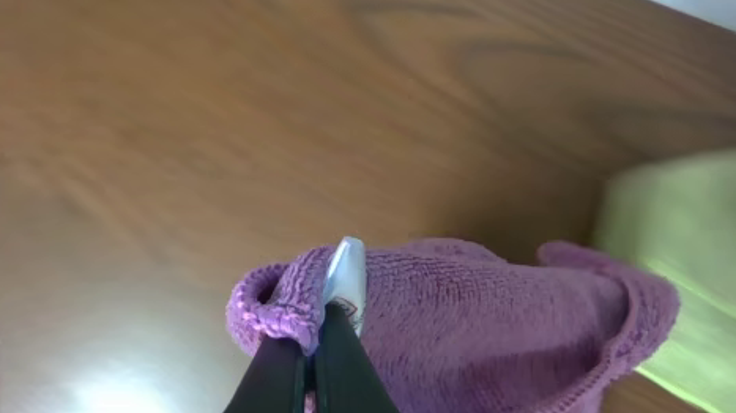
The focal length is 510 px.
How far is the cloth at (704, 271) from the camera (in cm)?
32.9
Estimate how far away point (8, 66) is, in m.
0.441
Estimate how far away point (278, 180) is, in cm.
38.8
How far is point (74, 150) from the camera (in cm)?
41.3
